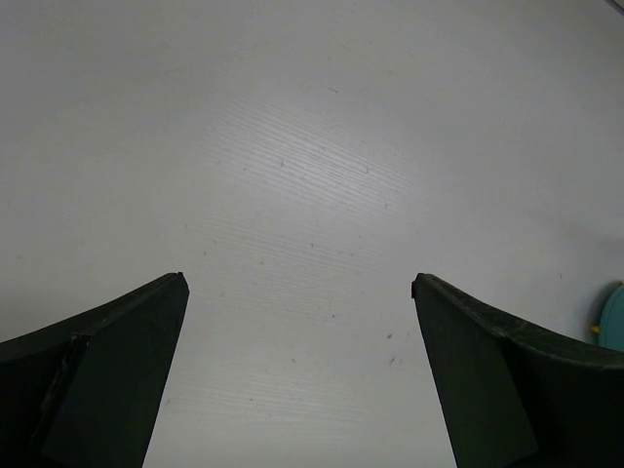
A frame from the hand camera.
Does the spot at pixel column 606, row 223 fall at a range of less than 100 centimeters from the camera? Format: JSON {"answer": true}
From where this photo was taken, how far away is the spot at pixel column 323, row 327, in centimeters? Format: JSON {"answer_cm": 37.1}
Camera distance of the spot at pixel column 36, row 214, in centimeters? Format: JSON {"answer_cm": 27.7}
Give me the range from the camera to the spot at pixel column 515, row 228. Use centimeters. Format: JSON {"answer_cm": 46.0}
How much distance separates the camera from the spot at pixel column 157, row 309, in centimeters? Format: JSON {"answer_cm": 12.3}
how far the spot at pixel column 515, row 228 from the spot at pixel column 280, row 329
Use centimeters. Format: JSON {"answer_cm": 31.0}
